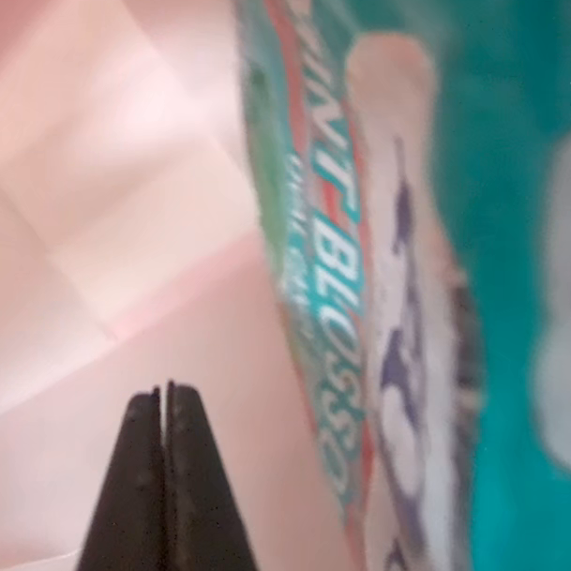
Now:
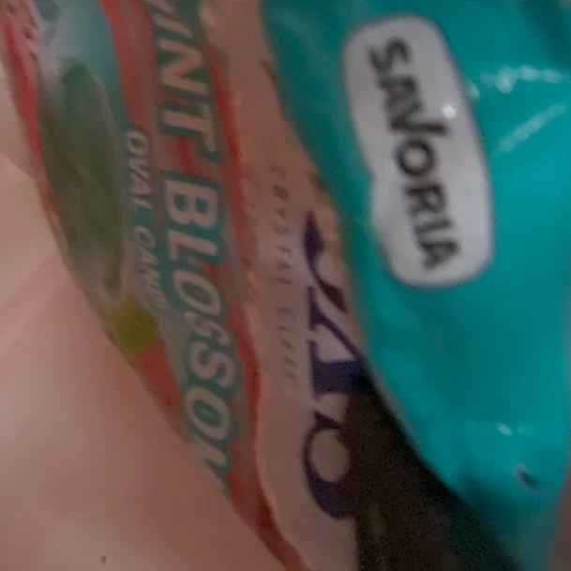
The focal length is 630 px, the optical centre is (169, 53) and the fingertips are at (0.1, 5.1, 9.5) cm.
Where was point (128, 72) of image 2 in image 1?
[293, 97]
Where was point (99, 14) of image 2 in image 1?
[272, 30]
